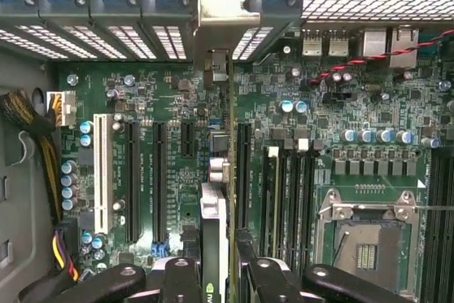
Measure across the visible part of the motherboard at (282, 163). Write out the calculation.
Actual span: about 27.5 cm
Edges: (62, 149), (430, 173)
Span in pixels = sqrt((430 - 62)^2 + (173 - 149)^2) = 369 px
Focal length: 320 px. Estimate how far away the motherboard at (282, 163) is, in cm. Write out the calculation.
Depth = focal length * actual span / span in pixels = 320 * 27.5 / 369 = 23.8 cm
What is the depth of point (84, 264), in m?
0.24
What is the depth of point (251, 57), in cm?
21.2
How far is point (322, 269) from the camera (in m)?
0.10
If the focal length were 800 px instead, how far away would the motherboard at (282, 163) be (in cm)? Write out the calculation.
Depth = focal length * actual span / span in pixels = 800 * 27.5 / 369 = 59.6 cm
